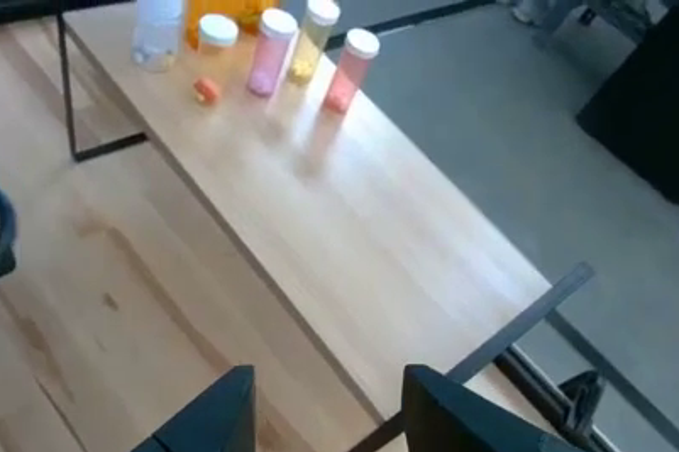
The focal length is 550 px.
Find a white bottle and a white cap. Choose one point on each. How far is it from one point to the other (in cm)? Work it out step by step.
White bottle: pixel (160, 26), depth ≈ 39.6 cm
White cap: pixel (219, 31), depth ≈ 37.1 cm
Difference across the image ≈ 4.9 cm
Depth difference = 39.6 - 37.1 = 2.5 cm
Distance = sqrt(difference across the image^2 + depth difference^2) = sqrt(4.9^2 + 2.5^2) = 5.5 cm
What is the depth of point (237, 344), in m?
0.486
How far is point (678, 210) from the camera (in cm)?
231.8
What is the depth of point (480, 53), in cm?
255.4
